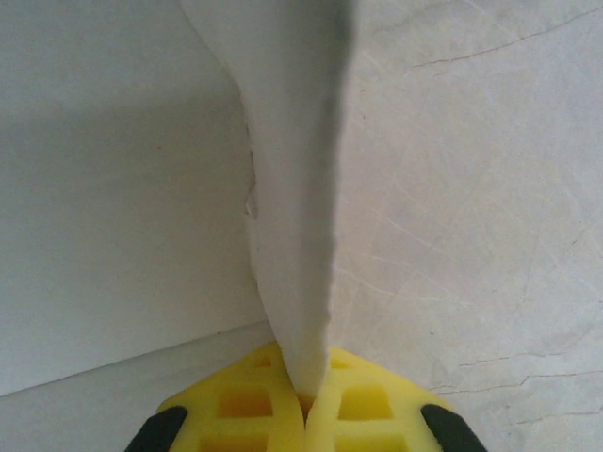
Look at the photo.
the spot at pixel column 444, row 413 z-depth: 6.1 centimetres
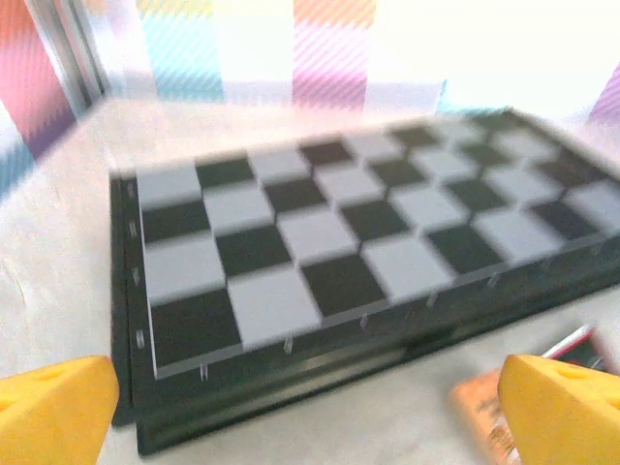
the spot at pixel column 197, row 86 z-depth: 47.2 centimetres
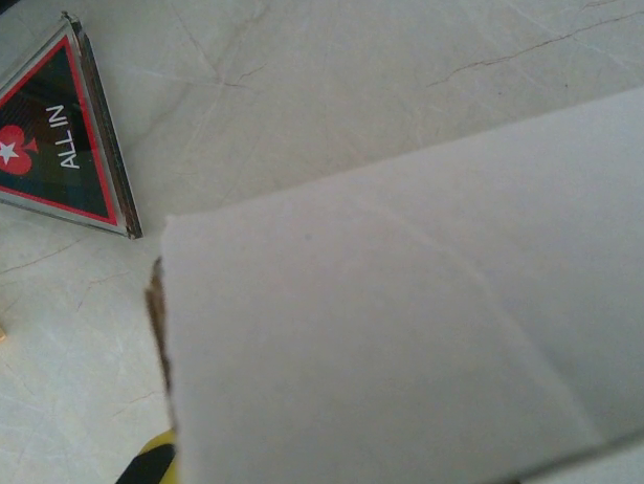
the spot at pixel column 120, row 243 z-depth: 13.2 centimetres
